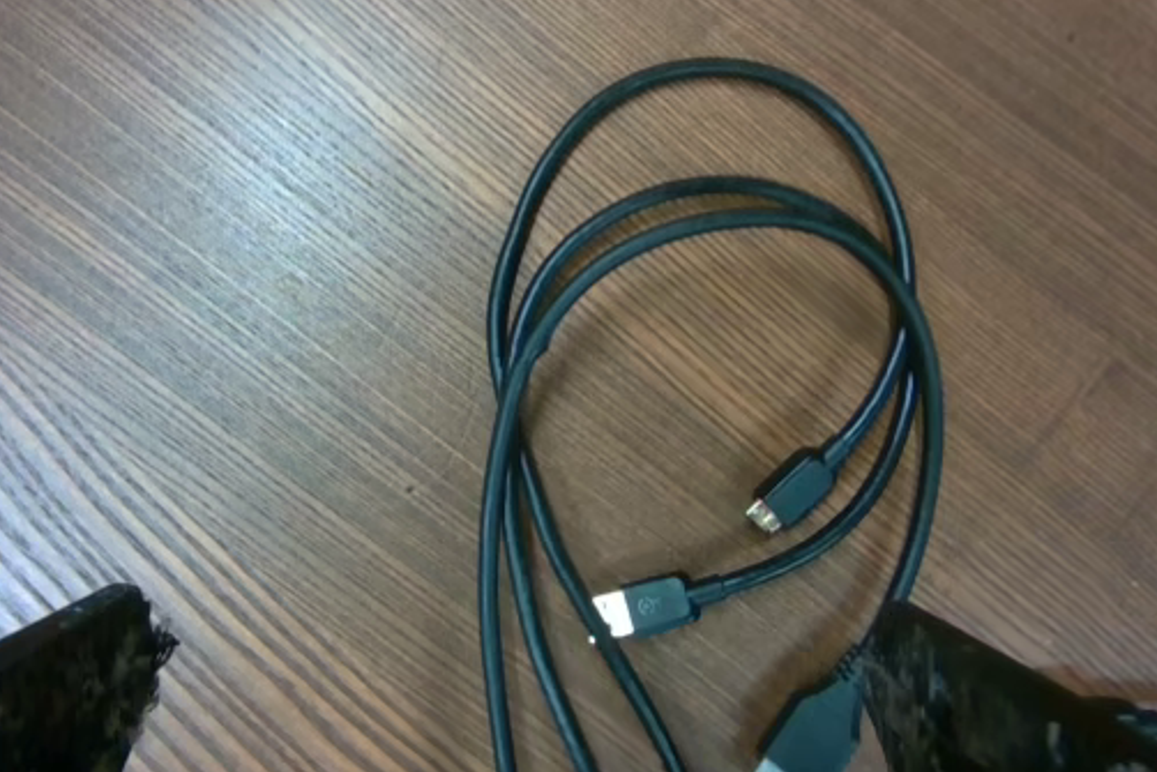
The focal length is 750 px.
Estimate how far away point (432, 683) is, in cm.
21.5
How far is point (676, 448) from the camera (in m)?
0.224
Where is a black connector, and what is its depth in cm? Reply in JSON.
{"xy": [798, 485], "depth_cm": 21.5}
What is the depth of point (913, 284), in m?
0.228
